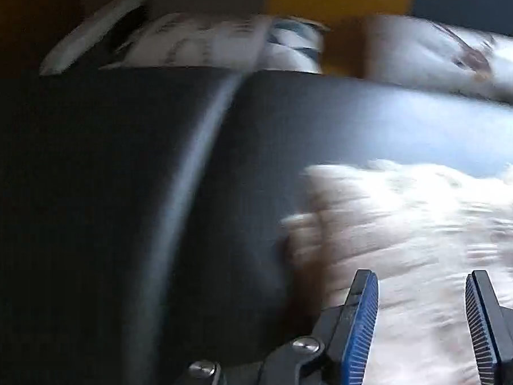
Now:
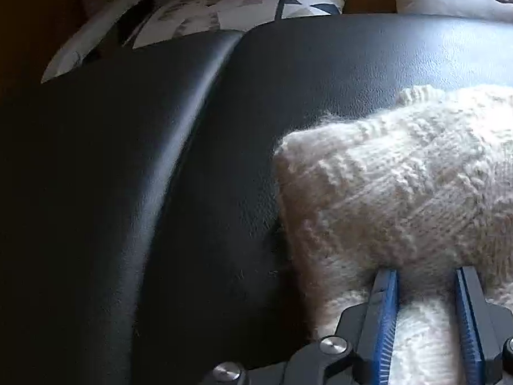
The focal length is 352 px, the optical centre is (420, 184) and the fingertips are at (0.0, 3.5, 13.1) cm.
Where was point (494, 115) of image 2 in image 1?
[431, 184]
